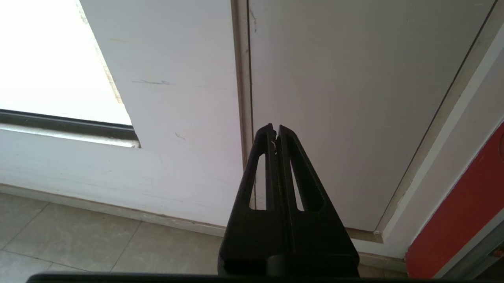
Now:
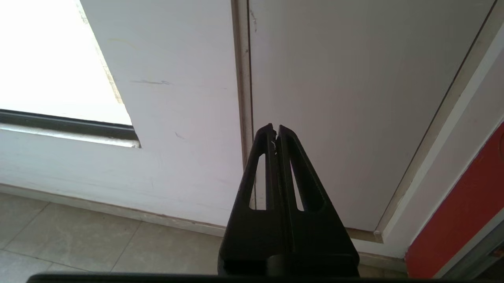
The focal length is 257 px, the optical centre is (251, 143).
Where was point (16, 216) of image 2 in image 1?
[16, 216]
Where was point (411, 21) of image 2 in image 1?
[411, 21]
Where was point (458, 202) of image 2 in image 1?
[458, 202]
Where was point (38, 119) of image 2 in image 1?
[38, 119]
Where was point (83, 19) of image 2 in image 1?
[83, 19]
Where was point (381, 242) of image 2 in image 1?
[381, 242]
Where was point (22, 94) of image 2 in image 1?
[21, 94]
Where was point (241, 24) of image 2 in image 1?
[240, 25]
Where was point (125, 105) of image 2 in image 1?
[125, 105]
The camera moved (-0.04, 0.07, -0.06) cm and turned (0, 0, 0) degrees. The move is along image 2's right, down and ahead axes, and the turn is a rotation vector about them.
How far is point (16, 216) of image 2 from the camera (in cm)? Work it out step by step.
In image 1: (16, 216)
Lens distortion: small
Corrected for the turn = (16, 216) rotated by (0, 0, 0) degrees = (16, 216)
Shift in x = 16 − 16 = 0 px, too small to triangulate
Estimated depth ≈ 136.0 cm
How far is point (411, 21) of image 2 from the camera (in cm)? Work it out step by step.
In image 1: (411, 21)
Lens distortion: small
Corrected for the turn = (411, 21) rotated by (0, 0, 0) degrees = (411, 21)
Shift in x = 411 − 411 = 0 px, too small to triangulate
Estimated depth ≈ 54.6 cm
